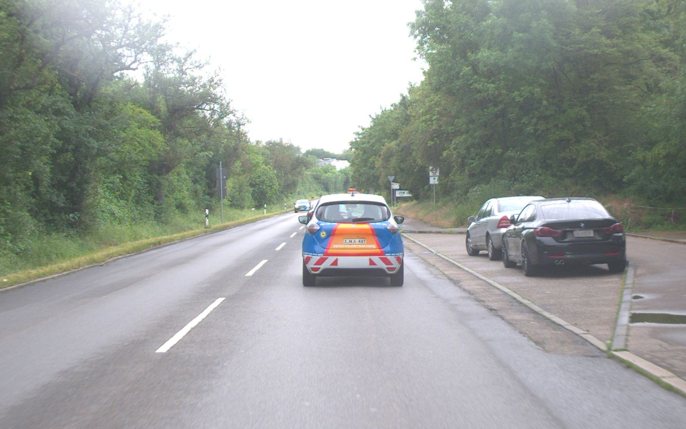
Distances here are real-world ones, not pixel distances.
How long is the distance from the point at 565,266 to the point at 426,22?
36.8 meters

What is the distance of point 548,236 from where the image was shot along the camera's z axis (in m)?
22.8

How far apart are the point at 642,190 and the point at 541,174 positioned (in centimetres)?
422

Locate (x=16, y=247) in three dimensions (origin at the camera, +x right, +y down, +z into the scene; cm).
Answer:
(-835, 83, 3249)

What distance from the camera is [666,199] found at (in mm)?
51158

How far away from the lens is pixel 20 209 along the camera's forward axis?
112ft

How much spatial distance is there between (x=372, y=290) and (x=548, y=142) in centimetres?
3619

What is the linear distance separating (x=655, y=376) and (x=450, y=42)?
47.8 meters

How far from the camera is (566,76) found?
53.1 metres

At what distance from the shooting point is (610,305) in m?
17.6

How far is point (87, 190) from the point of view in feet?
144

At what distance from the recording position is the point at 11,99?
111ft

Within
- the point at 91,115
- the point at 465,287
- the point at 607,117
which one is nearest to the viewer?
the point at 465,287

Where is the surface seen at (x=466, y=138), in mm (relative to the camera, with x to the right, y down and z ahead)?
(5567, -3421, 57527)

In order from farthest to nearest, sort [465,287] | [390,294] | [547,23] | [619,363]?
[547,23], [465,287], [390,294], [619,363]

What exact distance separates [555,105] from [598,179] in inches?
140

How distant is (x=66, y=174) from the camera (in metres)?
42.1

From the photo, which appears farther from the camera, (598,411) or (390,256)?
(390,256)

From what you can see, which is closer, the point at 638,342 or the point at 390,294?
the point at 638,342

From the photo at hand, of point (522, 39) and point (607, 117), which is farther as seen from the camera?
point (607, 117)

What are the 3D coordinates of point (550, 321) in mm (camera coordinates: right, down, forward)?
(2611, 1343, 15977)

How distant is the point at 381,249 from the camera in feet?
66.1

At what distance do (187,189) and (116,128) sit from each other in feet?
98.4
